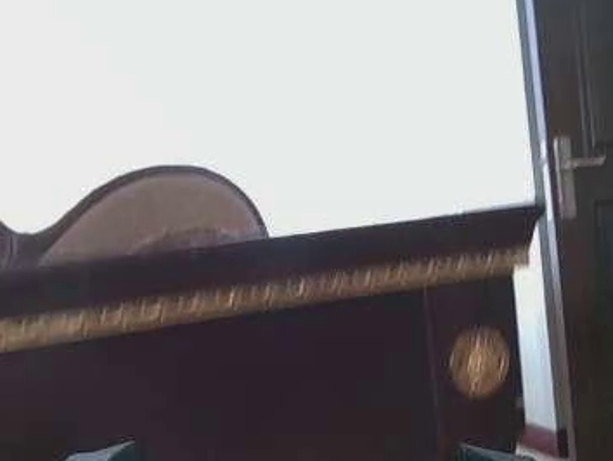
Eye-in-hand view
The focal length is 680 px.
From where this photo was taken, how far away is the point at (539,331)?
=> 2.16 meters
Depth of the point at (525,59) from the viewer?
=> 2.09 meters
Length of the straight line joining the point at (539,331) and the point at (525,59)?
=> 0.83 meters
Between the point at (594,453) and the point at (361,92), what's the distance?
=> 1.29 meters
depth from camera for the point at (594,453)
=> 2.01 meters
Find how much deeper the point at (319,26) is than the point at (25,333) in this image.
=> 1.70 meters
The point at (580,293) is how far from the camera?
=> 2.02 meters
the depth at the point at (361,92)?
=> 2.09 meters
